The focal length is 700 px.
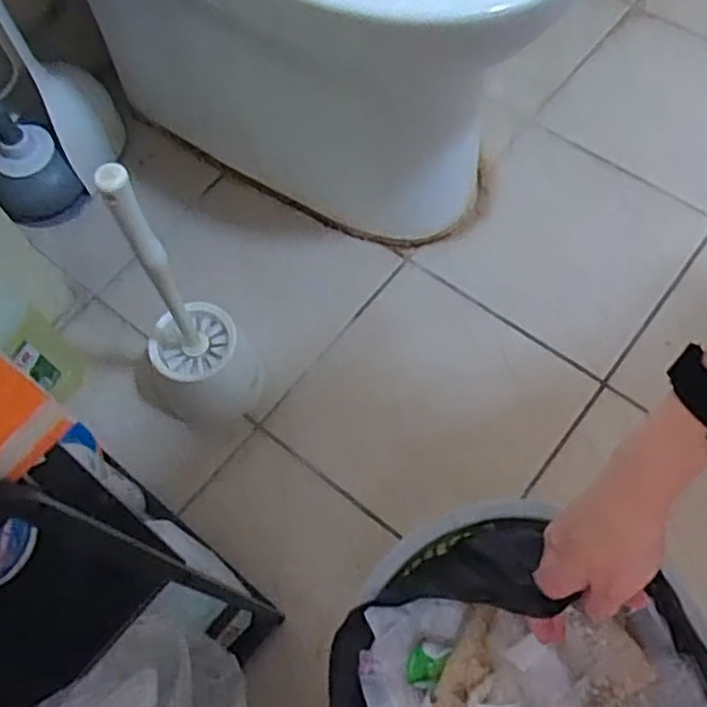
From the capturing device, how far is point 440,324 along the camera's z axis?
93.1 centimetres

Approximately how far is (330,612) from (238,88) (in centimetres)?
63.0

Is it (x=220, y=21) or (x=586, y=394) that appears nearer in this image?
(x=220, y=21)

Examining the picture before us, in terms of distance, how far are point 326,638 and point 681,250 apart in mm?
675

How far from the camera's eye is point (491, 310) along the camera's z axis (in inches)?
36.81

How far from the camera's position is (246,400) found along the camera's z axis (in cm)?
87.6

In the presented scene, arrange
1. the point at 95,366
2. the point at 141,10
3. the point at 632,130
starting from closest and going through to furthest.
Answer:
the point at 141,10 < the point at 95,366 < the point at 632,130

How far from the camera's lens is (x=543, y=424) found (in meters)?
0.871

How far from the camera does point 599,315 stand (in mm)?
921

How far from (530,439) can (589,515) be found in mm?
473

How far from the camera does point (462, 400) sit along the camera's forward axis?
0.900m

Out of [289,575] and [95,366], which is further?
[95,366]

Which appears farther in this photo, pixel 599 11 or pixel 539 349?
pixel 599 11

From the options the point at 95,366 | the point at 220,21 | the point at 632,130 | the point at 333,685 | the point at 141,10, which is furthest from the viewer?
the point at 632,130

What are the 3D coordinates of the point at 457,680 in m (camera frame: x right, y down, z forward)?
(0.076, 0.239, 0.505)

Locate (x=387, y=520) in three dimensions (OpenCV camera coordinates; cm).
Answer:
(4.0, 20.0, 83.2)

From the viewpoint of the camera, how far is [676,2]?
1153mm

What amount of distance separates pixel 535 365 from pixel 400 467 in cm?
22.4

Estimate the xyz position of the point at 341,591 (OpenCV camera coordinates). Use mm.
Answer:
(-14, 263, 765)

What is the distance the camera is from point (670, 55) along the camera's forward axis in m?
1.136

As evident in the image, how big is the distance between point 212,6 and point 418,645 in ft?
2.093

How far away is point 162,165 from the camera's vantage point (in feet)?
3.499

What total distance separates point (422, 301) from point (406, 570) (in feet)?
1.537
